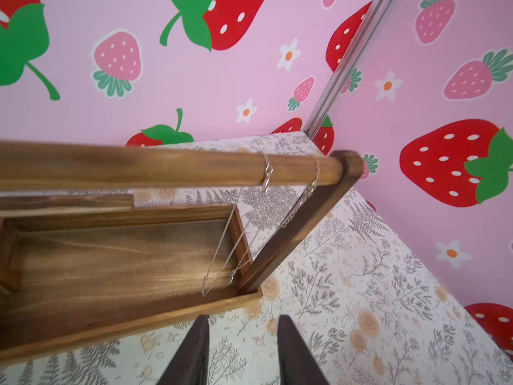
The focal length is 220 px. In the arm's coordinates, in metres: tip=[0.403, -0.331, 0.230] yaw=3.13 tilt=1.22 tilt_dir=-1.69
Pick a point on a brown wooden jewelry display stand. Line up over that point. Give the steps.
Brown wooden jewelry display stand: at (88, 270)
Going straight down, the gripper lands at: (197, 374)
Gap right in the picture ≈ -0.150 m
Gap up in the picture ≈ 0.093 m
Picture right, in the arm's axes = (cos(yaw), sin(yaw)) = (cos(3.13), sin(3.13)) = (-1.000, 0.012)
Picture up, in the arm's axes = (-sin(yaw), cos(yaw)) = (-0.012, -1.000)
Move = gap right × picture right + gap up × picture up = -0.150 × (-1.000, 0.012) + 0.093 × (-0.012, -1.000) = (0.149, -0.095) m
Goal = tip + move = (0.403, -0.331) + (0.149, -0.095) = (0.552, -0.426) m
Length of the move = √(0.149² + (-0.095)²) = 0.177 m
Already lined up (within 0.02 m)? 0.177 ≥ 0.02, so no
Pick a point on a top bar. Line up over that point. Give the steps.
Top bar: at (86, 173)
Going straight down, the gripper lands at: (197, 374)
Gap right in the picture ≈ -0.074 m
Gap up in the picture ≈ 0.036 m
Picture right, in the arm's axes = (cos(yaw), sin(yaw)) = (cos(3.13), sin(3.13)) = (-1.000, 0.012)
Picture up, in the arm's axes = (-sin(yaw), cos(yaw)) = (-0.012, -1.000)
Move = gap right × picture right + gap up × picture up = -0.074 × (-1.000, 0.012) + 0.036 × (-0.012, -1.000) = (0.074, -0.037) m
Goal = tip + move = (0.403, -0.331) + (0.074, -0.037) = (0.477, -0.368) m
Length of the move = √(0.074² + (-0.037)²) = 0.083 m
Already lined up (within 0.02 m)? 0.083 ≥ 0.02, so no
